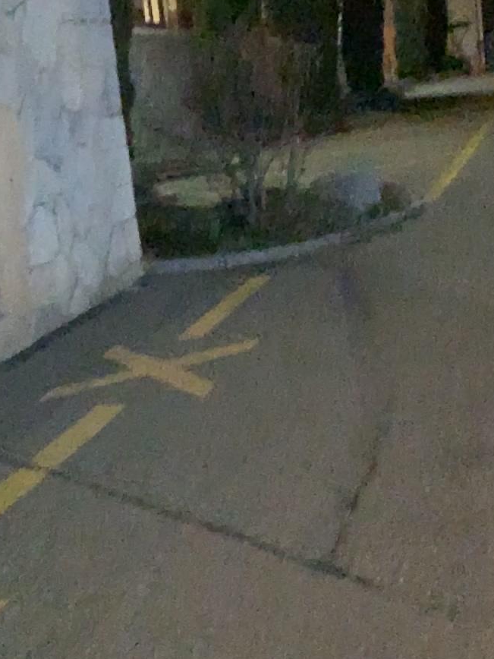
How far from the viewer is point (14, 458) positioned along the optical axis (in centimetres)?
452

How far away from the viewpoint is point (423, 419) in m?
4.57

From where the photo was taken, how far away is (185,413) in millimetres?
4933

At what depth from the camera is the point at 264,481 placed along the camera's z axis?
416 cm

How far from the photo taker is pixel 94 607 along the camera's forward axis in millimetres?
3237

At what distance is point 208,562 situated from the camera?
3494 millimetres
